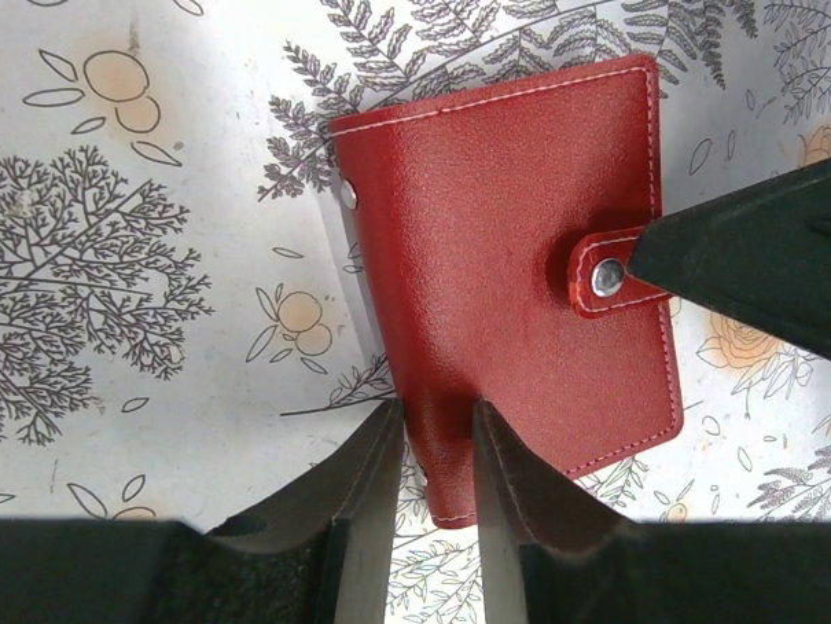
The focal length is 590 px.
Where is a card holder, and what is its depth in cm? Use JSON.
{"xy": [480, 234], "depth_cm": 13.7}
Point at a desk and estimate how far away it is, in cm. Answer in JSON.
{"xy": [67, 206], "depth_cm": 11.6}
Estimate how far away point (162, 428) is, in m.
0.131
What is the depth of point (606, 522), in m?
0.075
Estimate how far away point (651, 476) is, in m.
0.197
